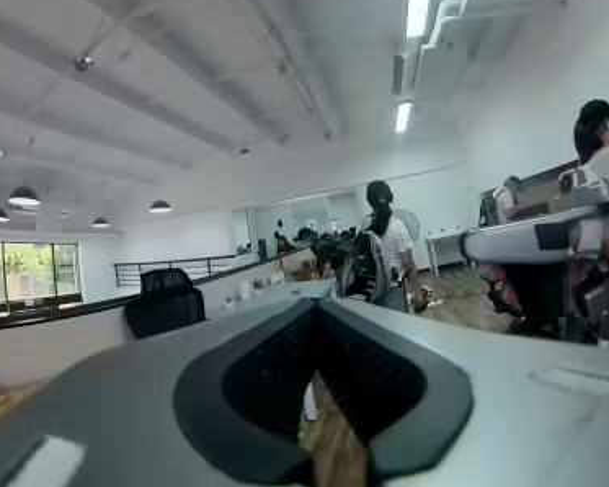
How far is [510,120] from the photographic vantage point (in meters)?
2.74

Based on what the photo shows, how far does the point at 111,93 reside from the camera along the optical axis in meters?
2.78

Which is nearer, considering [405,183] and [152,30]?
[152,30]

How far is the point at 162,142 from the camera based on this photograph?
195.29 inches

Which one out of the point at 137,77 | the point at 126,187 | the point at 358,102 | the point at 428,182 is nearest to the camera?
the point at 137,77

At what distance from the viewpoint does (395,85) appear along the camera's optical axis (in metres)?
2.50

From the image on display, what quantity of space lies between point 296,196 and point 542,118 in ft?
16.59

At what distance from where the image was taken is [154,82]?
9.638ft

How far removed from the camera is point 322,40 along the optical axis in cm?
236.6

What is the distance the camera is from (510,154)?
3052mm

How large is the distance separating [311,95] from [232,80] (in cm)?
127.1

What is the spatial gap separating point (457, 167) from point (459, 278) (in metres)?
2.54

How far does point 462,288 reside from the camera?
3.65m

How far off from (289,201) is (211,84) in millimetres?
3435

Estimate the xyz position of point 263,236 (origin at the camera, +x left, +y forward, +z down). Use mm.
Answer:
(1061, 6441, -175)

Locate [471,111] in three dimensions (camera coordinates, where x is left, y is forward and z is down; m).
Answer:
(-3.366, 3.834, -2.488)

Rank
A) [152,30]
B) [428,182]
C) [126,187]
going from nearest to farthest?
[152,30]
[428,182]
[126,187]

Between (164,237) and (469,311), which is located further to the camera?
(164,237)

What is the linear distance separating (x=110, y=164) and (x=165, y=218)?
2.10 metres

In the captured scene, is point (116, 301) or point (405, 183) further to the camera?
point (405, 183)

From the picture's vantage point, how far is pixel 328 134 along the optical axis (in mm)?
5120

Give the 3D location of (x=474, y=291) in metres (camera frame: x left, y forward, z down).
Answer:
(-2.550, 3.373, 0.845)

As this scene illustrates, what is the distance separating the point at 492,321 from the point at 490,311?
283 millimetres
